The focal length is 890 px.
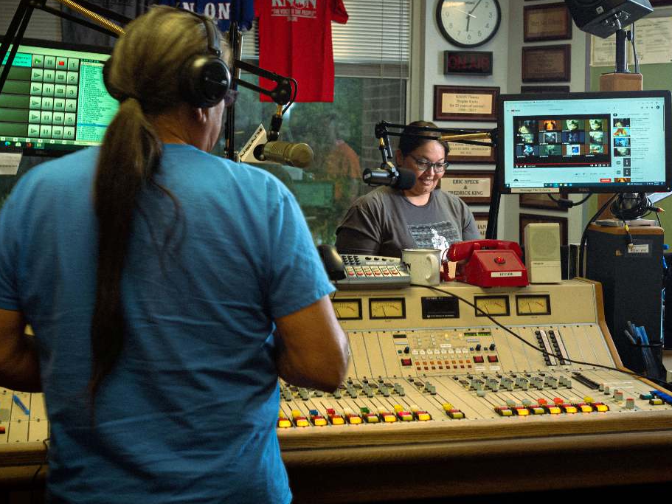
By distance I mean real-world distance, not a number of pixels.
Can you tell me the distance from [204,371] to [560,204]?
165 cm

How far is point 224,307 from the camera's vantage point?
110 cm

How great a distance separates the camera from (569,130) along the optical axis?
2374 millimetres

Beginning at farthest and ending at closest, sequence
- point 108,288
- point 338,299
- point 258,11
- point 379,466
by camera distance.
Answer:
point 258,11 → point 338,299 → point 379,466 → point 108,288

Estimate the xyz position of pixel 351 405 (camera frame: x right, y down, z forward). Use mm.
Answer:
(32, 318, 1861)

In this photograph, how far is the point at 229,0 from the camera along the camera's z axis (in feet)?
15.6

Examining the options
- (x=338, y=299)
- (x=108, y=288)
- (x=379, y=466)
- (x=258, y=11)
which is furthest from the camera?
(x=258, y=11)

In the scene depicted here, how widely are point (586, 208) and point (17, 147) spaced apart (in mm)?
3400

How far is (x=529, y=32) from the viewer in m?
5.07

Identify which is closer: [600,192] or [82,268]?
[82,268]

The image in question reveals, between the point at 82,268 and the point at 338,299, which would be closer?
the point at 82,268

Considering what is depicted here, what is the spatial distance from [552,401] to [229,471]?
992 millimetres

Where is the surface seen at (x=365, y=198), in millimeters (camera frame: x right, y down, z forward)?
(118, -215, 3570)

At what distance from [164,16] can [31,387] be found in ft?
1.81

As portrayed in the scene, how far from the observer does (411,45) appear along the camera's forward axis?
17.1 feet

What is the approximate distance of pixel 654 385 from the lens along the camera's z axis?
2075mm

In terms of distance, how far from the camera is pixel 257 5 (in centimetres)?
487

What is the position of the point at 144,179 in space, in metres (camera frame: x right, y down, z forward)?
(-0.23, -0.09, 1.06)

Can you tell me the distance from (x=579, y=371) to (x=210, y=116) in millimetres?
1301

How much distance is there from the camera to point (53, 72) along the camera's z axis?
2.17 meters

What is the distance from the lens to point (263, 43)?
194 inches

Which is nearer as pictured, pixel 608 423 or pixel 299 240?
pixel 299 240

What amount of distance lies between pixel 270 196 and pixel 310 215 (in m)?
4.02
